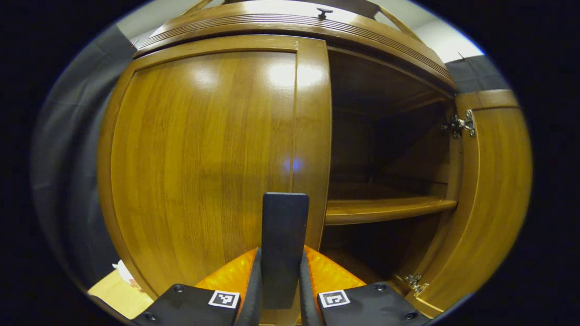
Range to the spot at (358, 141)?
about 54.2 cm

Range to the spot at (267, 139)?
about 15.0 cm

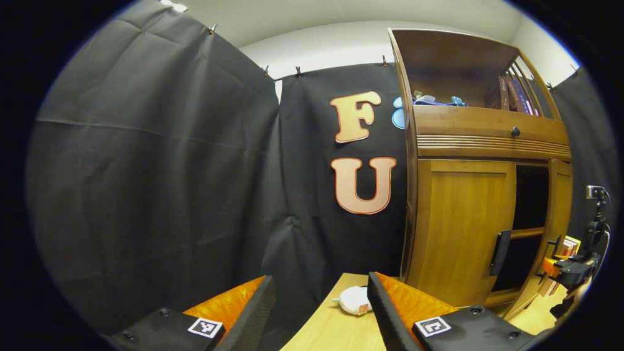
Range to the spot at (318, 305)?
about 101.0 cm

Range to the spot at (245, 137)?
about 85.5 cm

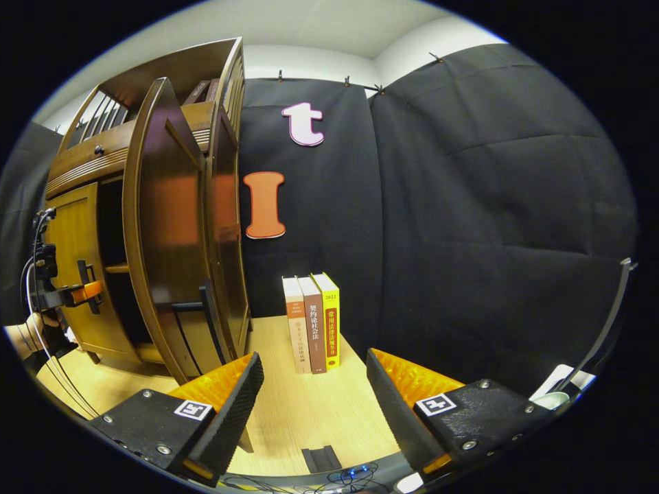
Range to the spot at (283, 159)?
about 79.9 cm

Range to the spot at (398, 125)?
about 91.9 cm

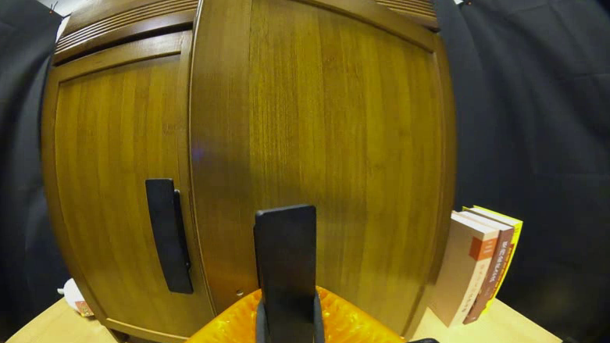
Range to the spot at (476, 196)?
about 75.7 cm

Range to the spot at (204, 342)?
about 7.4 cm

